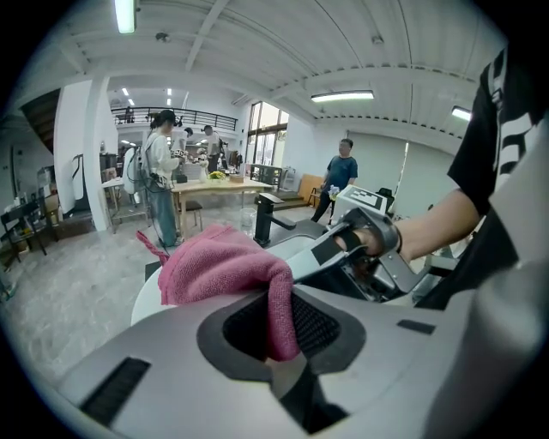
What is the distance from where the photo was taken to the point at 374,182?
118.64 inches

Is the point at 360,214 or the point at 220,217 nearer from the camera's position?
the point at 360,214

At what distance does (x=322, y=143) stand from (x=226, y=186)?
11.944 ft

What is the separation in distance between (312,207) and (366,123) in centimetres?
294.4

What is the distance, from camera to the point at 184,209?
50.26 inches

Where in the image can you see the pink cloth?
(226, 264)

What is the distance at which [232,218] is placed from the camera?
8.132 feet

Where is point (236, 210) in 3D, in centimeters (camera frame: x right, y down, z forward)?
(-88.8, -24.2, 285.7)

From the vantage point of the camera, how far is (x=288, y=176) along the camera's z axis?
4375 mm

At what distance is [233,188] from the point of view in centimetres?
159.7

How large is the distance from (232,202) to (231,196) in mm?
152

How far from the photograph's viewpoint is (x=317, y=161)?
3.903 m

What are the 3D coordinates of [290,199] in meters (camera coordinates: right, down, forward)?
(0.446, -0.650, 3.796)

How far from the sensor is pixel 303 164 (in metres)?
4.285

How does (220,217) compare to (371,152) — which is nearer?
(220,217)

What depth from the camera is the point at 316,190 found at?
3928mm

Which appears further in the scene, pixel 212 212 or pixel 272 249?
pixel 212 212

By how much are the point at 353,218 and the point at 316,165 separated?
4432 mm
